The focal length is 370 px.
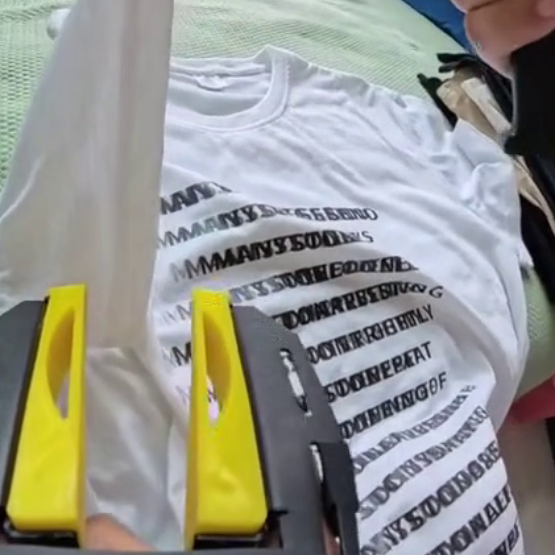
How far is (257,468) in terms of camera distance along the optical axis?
0.235ft

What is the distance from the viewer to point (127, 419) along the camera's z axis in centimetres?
19.1

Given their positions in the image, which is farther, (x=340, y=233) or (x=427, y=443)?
(x=340, y=233)

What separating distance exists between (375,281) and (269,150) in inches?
6.24

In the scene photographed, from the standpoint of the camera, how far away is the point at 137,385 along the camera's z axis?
20.3 centimetres

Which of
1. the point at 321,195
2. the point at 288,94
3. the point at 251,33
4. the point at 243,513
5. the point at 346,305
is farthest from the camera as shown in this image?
the point at 251,33

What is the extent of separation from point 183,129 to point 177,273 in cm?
15.4

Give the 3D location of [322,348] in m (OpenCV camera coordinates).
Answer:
(0.035, 0.052, 0.282)

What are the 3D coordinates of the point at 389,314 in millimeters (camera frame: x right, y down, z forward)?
(99, 30, 326)

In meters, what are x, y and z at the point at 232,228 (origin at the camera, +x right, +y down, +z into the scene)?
(-0.033, -0.038, 0.286)

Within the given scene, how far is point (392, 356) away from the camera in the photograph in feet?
1.016

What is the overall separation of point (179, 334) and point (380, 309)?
6.98 inches

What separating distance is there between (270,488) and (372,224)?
0.334 meters

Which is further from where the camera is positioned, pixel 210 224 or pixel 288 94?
pixel 288 94

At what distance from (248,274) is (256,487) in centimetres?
21.6

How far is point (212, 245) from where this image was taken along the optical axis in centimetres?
27.6

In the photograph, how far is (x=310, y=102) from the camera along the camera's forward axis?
0.449m

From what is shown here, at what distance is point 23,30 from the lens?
0.314 meters

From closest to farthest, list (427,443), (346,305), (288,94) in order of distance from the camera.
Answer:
1. (427,443)
2. (346,305)
3. (288,94)

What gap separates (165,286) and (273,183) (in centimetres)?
15.5

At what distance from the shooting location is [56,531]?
0.049 m

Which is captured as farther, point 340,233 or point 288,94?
point 288,94

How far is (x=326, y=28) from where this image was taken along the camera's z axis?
2.090 ft
